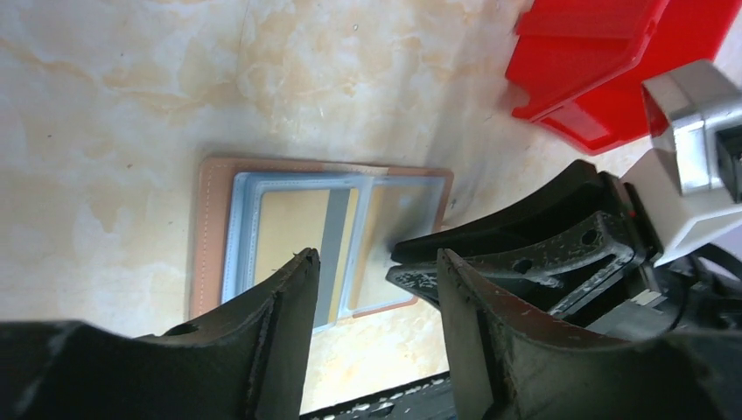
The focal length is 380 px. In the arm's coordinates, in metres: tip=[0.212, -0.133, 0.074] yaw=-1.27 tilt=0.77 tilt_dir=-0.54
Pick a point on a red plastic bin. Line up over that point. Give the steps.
Red plastic bin: pixel (596, 45)
Where the gripper would land: (304, 208)
Offset right in the picture ≈ 0.146 m
Offset up in the picture ≈ 0.080 m
Picture right, in the arm's axes = (cos(yaw), sin(yaw)) = (cos(-1.27), sin(-1.27)) = (0.296, -0.955)
Picture up, in the arm's axes = (-sin(yaw), cos(yaw)) = (0.955, 0.296)
Move = offset right * picture right + offset up * picture up = 0.146 * (0.296, -0.955) + 0.080 * (0.955, 0.296) = (0.120, -0.116) m
Target = tip + move = (0.212, -0.133) + (0.120, -0.116) = (0.332, -0.249) m
Distance to move = sqrt(0.120^2 + (-0.116)^2) = 0.167 m
Lined up already (within 0.02 m)? 0.167 >= 0.02, so no
